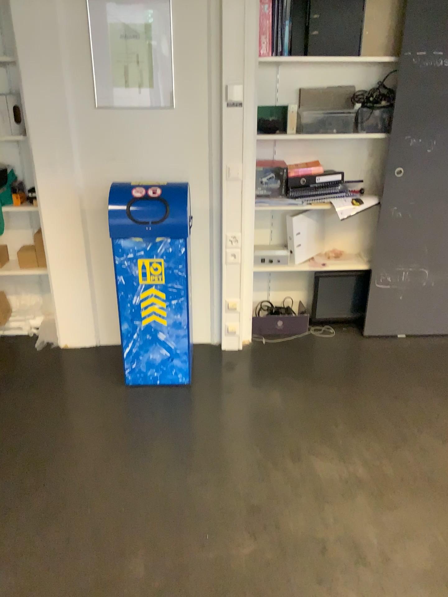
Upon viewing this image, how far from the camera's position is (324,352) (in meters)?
3.09

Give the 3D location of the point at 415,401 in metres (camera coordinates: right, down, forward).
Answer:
(1.01, 0.57, 2.60)

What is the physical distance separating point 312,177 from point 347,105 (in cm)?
48

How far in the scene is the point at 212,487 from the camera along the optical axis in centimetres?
205

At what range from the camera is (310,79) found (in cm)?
292

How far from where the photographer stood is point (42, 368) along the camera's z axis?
2.90 m

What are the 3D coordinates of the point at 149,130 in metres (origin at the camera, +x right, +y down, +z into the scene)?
(-0.40, -0.87, 2.67)

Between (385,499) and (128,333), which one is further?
(128,333)

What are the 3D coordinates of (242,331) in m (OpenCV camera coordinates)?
(0.12, 0.24, 3.08)

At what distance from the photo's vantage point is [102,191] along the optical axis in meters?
2.78

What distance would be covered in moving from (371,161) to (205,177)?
1.08 metres

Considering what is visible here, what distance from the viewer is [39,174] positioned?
2717mm

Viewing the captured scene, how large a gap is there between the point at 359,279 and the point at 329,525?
5.81ft

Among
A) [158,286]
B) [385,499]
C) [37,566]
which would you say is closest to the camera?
[37,566]

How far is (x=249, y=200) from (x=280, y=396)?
109 cm

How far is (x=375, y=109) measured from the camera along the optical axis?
9.36 ft

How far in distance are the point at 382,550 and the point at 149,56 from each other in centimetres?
244

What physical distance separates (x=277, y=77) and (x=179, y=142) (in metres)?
0.74

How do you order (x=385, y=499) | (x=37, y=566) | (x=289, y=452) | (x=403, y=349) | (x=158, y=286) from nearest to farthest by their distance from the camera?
(x=37, y=566), (x=385, y=499), (x=289, y=452), (x=158, y=286), (x=403, y=349)

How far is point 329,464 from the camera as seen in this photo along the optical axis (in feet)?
7.13

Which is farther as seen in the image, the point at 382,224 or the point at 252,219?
the point at 252,219

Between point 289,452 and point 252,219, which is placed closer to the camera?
point 289,452

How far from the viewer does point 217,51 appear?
250 centimetres
